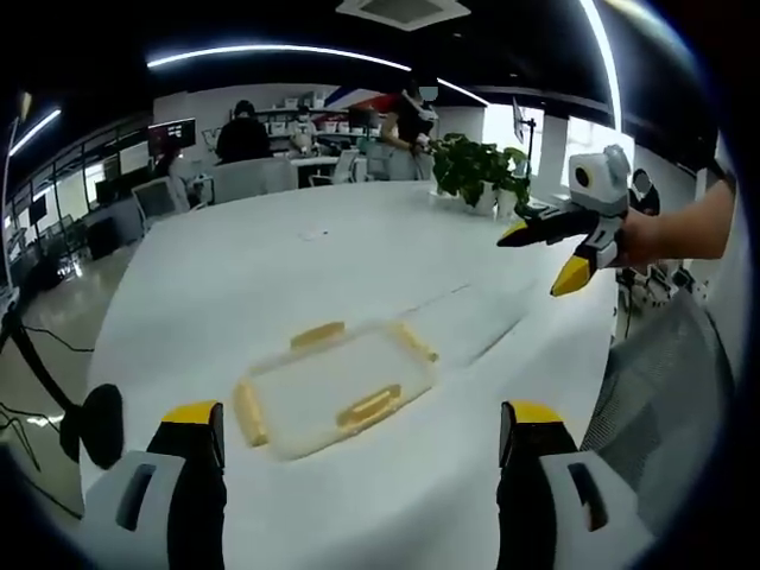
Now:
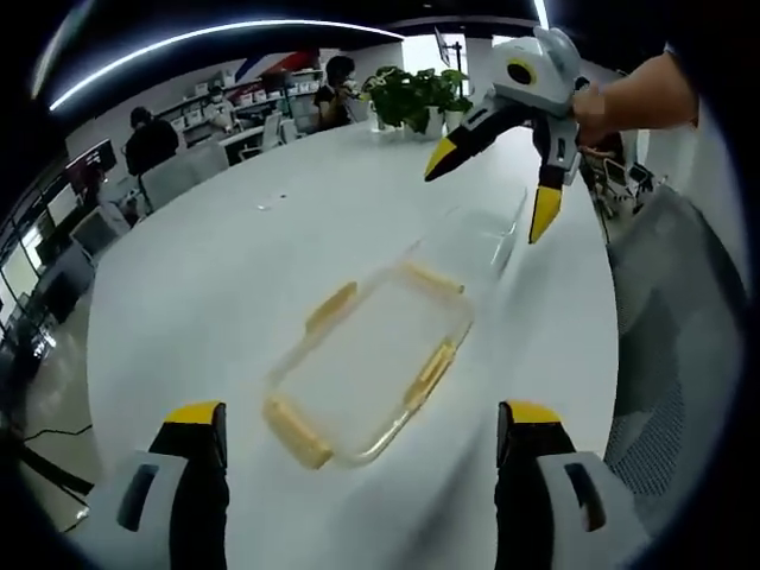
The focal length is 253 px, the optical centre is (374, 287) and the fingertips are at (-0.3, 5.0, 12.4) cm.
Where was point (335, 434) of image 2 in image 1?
[277, 428]
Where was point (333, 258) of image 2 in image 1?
[342, 298]
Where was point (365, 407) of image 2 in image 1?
[309, 418]
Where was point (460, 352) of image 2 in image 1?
[407, 406]
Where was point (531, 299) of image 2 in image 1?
[495, 386]
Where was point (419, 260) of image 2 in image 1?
[412, 323]
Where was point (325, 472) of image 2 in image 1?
[259, 452]
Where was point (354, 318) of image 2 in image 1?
[335, 352]
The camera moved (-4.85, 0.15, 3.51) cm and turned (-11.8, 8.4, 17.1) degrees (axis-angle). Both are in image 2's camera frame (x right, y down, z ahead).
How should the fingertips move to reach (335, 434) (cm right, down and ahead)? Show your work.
Match in image 1: (277, 428)
Lens distortion: too large to triangulate
Depth by eye ≈ 15.6 cm
Right of the camera ≈ -2.8 cm
Down from the camera ≈ 10.4 cm
From the fingertips = (right, down, depth) − fingertips = (-2.8, 10.4, 15.6) − (-0.3, 5.0, 12.4) = (-2.5, 5.4, 3.2) cm
Between the fingers? no
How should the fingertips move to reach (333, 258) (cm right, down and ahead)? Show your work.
Match in image 1: (342, 298)
Lens distortion: small
Corrected for the turn = (342, 298) rotated by (11.8, -8.4, -17.1) degrees = (300, 261)
Parallax in x = 300 − 333 = -33 px
Pixels from centre = 300 − 374 = -74 px
Depth = (focal length × move right − pixels from centre × move ahead) ÷ parallax = (253 × (-4.85) − (-74) × 3.51) ÷ (-33) = (-1227.05 − (-259.74)) ÷ (-33) = -967.31 ÷ (-33) = 29.3 cm
Right of the camera ≈ -4.9 cm
Down from the camera ≈ -3.5 cm
From the fingertips = (right, down, depth) − fingertips = (-4.9, -3.5, 29.3) − (-0.3, 5.0, 12.4) = (-4.6, -8.5, 16.9) cm
Between the fingers? no
